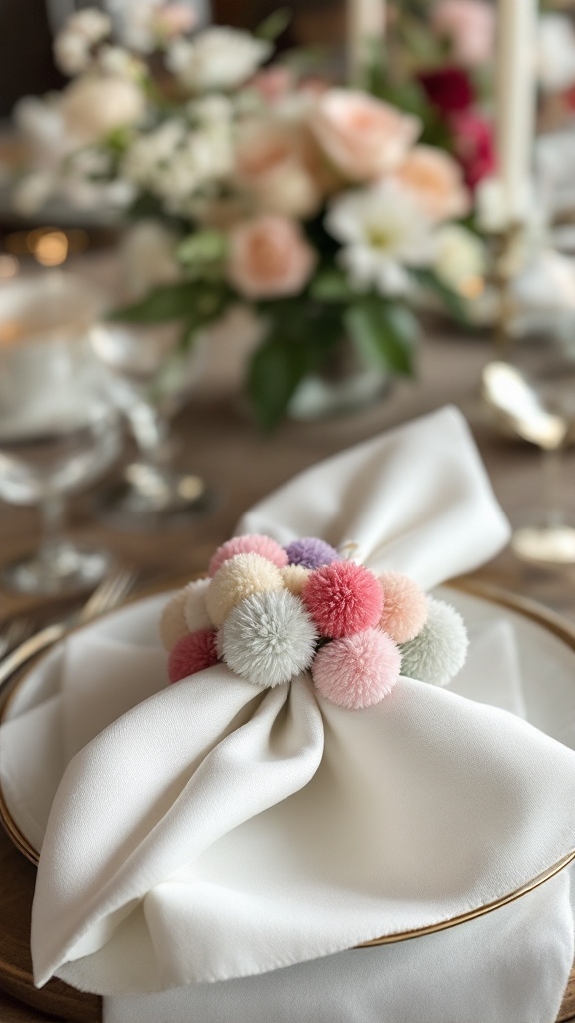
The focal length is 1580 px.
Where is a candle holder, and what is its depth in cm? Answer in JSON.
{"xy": [506, 282], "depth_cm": 87.6}
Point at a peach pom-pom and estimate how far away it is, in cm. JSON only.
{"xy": [357, 669], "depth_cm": 48.4}
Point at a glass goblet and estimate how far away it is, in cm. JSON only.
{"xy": [149, 421], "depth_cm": 83.7}
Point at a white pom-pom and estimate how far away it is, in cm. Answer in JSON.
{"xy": [269, 638], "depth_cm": 48.5}
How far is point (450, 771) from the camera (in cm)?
46.8
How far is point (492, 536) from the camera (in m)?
0.594
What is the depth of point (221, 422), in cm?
91.9
